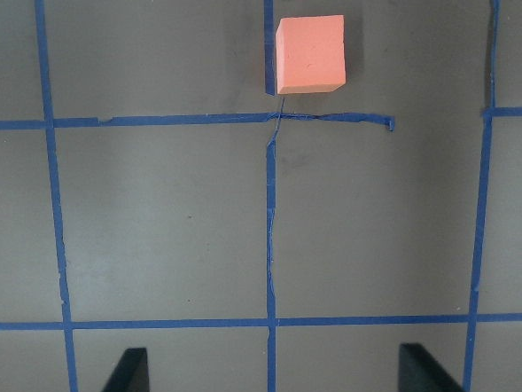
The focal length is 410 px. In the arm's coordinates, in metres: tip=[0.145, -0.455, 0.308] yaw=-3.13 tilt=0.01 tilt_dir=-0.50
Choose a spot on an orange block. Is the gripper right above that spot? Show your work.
Orange block: at (310, 48)
Spot straight below the gripper: (254, 230)
Error right in the image ≈ 0.053 m
Error up in the image ≈ 0.180 m
Image right, in the arm's axes = (cos(yaw), sin(yaw)) = (cos(-3.13), sin(-3.13)) = (-1.000, -0.012)
Image up, in the arm's axes = (-sin(yaw), cos(yaw)) = (0.012, -1.000)
Move = error right × image right + error up × image up = 0.053 × (-1.000, -0.012) + 0.180 × (0.012, -1.000) = (-0.051, -0.181) m
Goal = tip + move = (0.145, -0.455) + (-0.051, -0.181) = (0.094, -0.636) m
Distance to move = √((-0.051)² + (-0.181)²) = 0.188 m
Lined up (within 0.02 m)? 0.188 ≥ 0.02, so no
